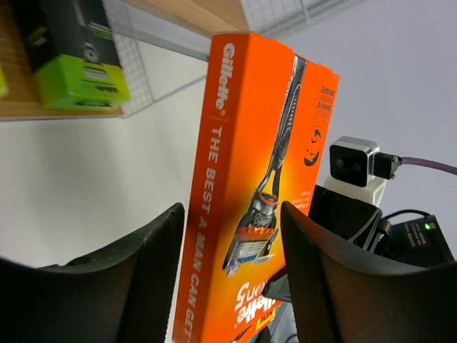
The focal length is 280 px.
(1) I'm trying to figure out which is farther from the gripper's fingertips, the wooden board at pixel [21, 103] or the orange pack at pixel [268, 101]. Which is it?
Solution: the wooden board
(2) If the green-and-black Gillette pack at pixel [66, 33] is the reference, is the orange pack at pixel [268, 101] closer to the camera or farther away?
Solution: closer
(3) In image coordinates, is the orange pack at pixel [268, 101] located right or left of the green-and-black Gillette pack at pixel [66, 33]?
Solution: right
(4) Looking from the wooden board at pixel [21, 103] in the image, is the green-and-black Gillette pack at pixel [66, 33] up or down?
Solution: up
